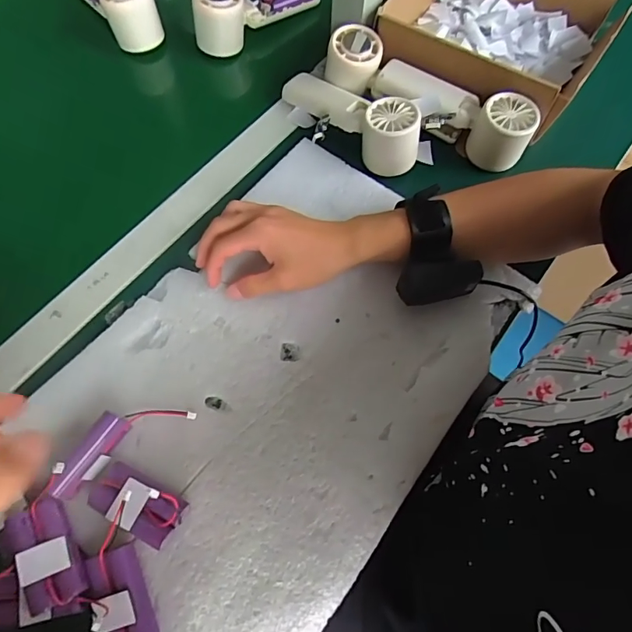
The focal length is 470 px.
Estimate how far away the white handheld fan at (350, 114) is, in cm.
48.3
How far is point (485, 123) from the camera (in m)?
0.459
